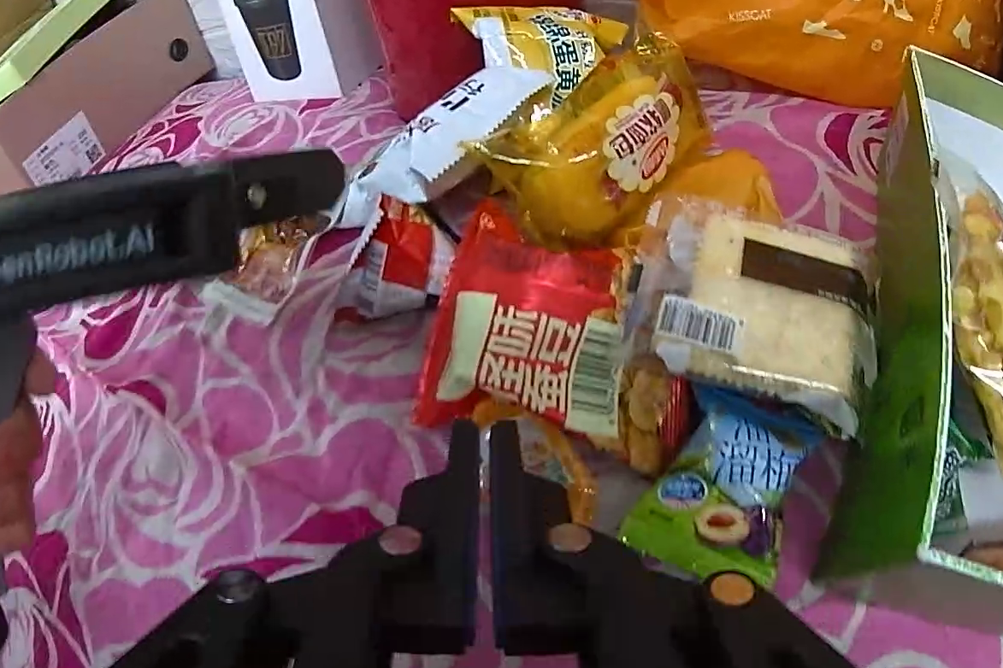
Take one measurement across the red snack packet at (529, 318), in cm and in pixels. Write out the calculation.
Actual size ≈ 5.7 cm
Edges: (437, 312), (620, 325)
Apparent size = sqrt((620 - 437)^2 + (325 - 312)^2) = 183 px
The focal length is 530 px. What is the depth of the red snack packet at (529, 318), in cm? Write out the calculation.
Depth = focal length * actual size / apparent size = 530 * 5.7 / 183 = 16.5 cm
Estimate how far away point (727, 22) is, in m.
0.21
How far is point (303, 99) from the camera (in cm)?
36.1
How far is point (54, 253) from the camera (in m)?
0.07
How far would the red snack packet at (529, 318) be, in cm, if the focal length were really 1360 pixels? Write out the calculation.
Depth = focal length * actual size / apparent size = 1360 * 5.7 / 183 = 42.4 cm
